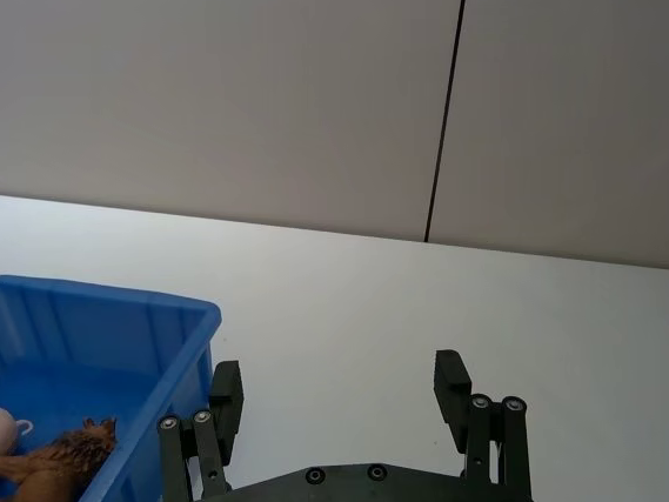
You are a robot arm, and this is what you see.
Along the viewing direction, how far away is point (226, 314) (inches)? Approximately 16 inches
Along the viewing direction, how far away is point (212, 446) (inches)? Approximately 5 inches
Along the viewing direction, how far away is point (246, 412) (inches)? Approximately 13 inches
Along the viewing direction, how far away is point (502, 136) (inches)? Approximately 19 inches
Along the viewing direction, how far away is point (524, 191) (inches)? Approximately 20 inches
Along the viewing direction, how far away is point (318, 93) (inches)? Approximately 19 inches
